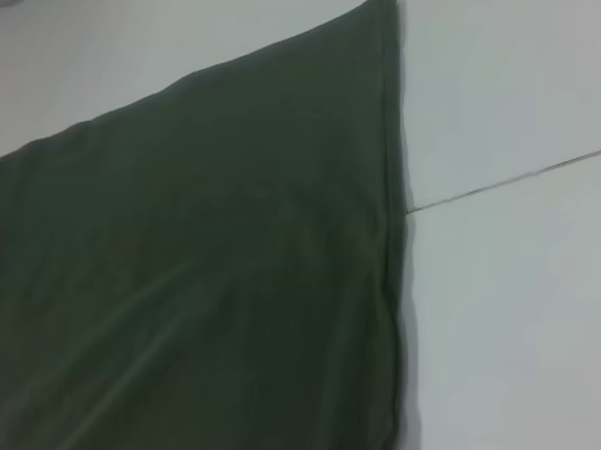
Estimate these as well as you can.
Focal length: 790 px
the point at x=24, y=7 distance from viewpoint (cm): 97.8
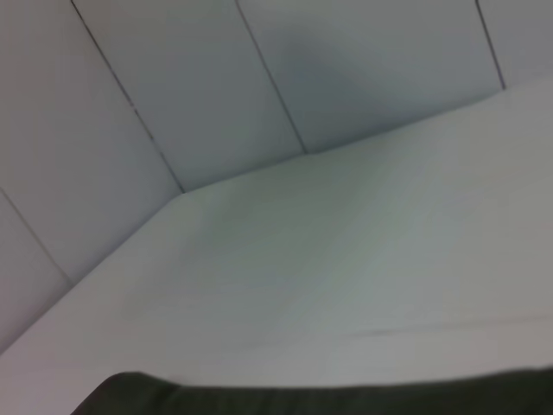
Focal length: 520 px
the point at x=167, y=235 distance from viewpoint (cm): 104.7
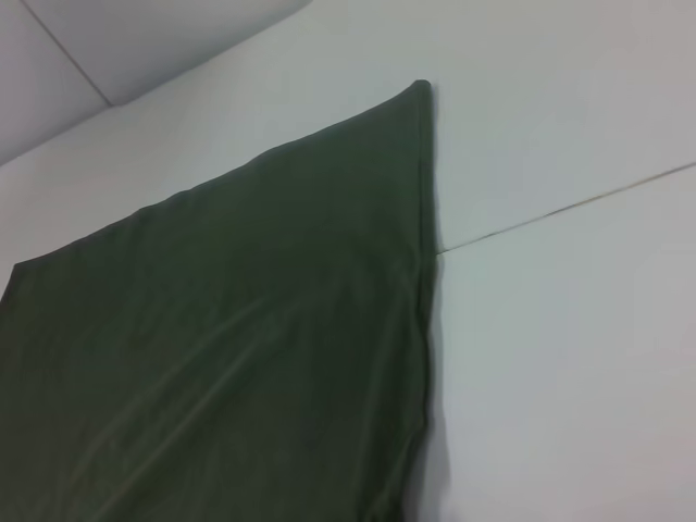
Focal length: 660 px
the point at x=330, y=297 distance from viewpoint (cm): 45.6
